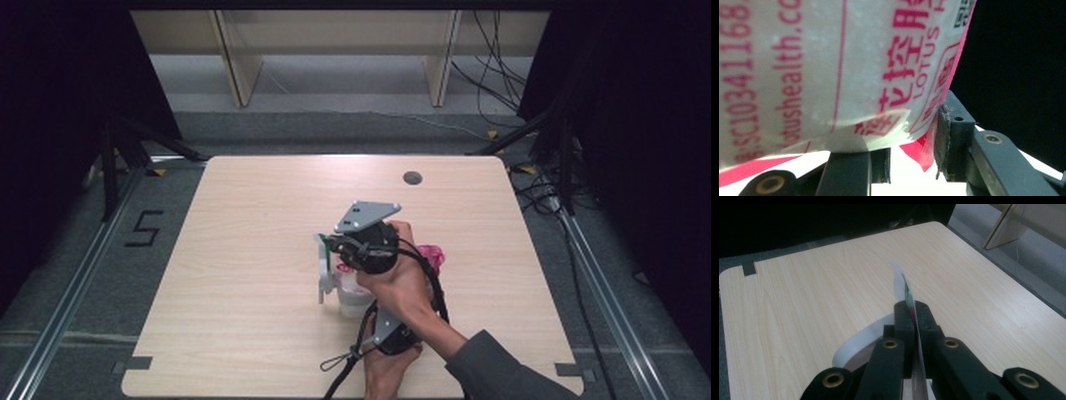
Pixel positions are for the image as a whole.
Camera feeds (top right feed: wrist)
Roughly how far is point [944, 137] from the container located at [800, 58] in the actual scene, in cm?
About 5.5 cm.
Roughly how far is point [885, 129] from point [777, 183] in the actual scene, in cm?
About 3.2 cm.
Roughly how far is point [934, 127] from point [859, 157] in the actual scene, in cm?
About 3.3 cm.
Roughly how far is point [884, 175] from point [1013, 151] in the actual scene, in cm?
About 4.2 cm.
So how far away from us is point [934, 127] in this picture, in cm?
I'd say 8.6 cm.
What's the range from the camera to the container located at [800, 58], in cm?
Estimated at 4.5 cm.
